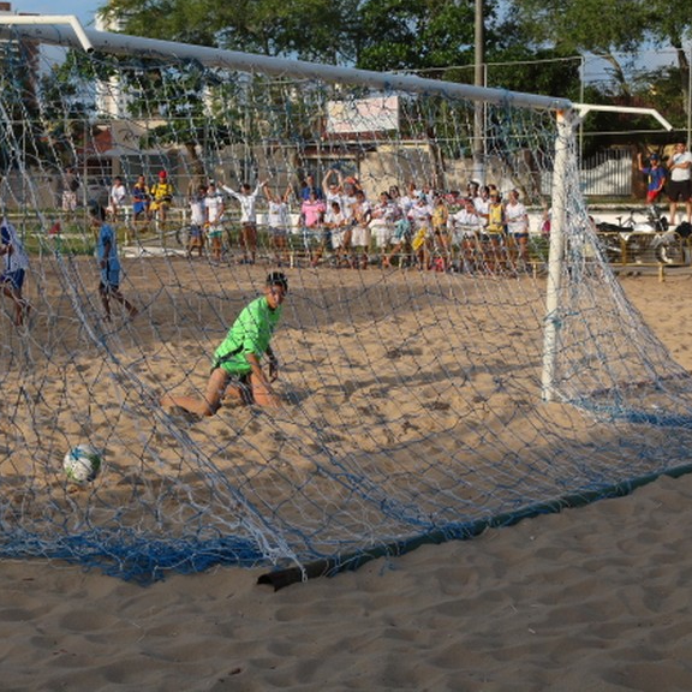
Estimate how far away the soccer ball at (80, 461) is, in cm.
582.0
